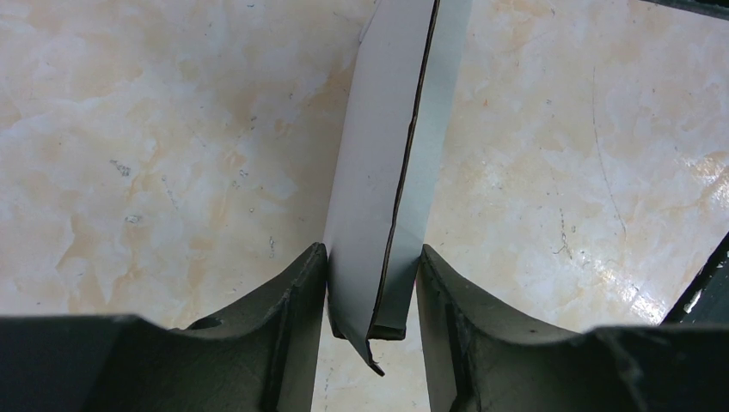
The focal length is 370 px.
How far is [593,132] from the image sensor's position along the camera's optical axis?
22.1 cm

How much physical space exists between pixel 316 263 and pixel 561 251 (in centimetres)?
16.8

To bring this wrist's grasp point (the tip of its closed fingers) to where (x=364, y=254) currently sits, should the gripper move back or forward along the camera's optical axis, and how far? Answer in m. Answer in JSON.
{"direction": "back", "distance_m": 0.026}

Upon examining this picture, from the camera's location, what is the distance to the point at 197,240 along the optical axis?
0.618 feet

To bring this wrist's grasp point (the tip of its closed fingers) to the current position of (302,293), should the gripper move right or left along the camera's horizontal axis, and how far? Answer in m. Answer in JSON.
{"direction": "left", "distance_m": 0.018}

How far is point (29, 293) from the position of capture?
0.581 ft

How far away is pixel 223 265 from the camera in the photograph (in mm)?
192

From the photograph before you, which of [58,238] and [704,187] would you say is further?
[704,187]

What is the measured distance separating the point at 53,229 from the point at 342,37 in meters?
0.17

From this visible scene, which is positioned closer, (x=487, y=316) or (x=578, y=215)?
(x=487, y=316)

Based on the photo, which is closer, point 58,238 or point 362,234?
point 362,234

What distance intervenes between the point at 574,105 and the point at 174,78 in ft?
0.72

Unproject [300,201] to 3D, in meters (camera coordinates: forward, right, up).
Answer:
(0.195, -0.037, 0.002)

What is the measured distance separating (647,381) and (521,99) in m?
0.21

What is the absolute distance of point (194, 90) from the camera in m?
0.18

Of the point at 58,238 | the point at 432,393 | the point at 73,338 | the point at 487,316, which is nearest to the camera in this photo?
the point at 73,338

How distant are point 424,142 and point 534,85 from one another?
13.1cm

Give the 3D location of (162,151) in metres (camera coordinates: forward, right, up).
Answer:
(0.182, -0.103, 0.027)

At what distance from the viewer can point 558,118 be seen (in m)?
0.22

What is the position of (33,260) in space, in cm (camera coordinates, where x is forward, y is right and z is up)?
(17.6, -16.2, -2.6)

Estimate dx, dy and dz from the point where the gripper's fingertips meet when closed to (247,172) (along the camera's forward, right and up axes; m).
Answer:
(0.041, -0.063, 0.037)

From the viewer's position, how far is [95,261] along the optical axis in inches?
7.13

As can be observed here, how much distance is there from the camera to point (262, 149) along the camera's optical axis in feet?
0.62

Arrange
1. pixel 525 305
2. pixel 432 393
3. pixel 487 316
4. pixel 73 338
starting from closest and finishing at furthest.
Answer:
pixel 73 338, pixel 487 316, pixel 432 393, pixel 525 305

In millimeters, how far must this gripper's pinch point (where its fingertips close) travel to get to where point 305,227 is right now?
60

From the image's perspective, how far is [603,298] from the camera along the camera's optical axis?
232 millimetres

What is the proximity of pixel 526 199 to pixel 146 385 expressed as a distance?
0.21 meters
